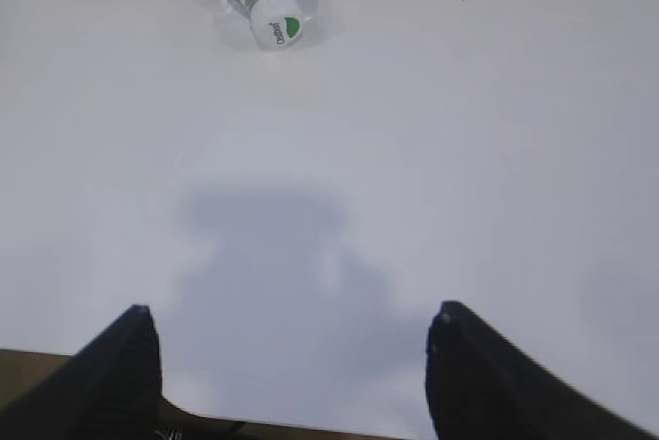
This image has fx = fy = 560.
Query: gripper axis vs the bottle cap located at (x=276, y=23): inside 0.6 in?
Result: no
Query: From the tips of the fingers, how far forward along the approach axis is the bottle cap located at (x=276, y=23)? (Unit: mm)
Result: 263
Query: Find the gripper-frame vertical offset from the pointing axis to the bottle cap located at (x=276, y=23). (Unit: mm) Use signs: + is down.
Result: -30
